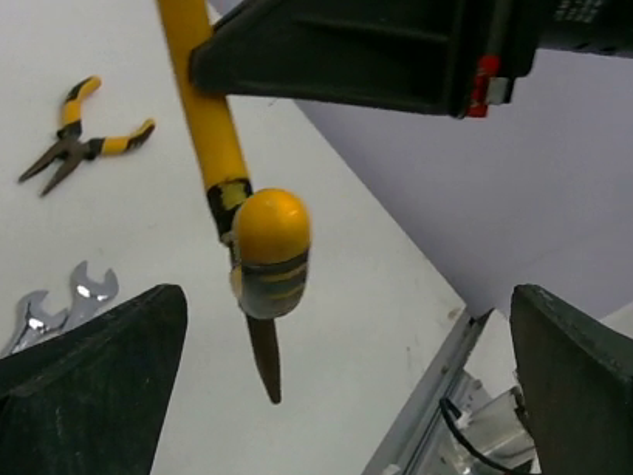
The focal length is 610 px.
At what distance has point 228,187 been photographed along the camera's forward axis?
0.615ft

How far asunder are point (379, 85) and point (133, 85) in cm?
50.1

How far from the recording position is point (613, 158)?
0.747 meters

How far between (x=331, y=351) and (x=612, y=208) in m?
0.443

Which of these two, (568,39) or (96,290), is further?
(96,290)

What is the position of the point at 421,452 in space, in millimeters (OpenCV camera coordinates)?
(99, 201, 560)

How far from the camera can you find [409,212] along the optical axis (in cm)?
88.9

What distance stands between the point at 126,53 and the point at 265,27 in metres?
0.542

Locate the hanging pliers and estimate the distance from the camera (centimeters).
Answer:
[228,183], 18.8 centimeters

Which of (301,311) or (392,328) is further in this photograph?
(392,328)

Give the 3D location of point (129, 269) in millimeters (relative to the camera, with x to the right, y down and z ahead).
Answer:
(-142, 25, 475)

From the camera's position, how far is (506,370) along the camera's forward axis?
778 millimetres

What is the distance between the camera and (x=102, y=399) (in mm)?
110

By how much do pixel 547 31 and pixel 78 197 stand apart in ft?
1.299

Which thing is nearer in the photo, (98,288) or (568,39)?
(568,39)

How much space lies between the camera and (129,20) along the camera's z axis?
28.03 inches

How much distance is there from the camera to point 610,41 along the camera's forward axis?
20.1 centimetres

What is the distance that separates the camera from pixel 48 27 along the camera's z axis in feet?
1.980
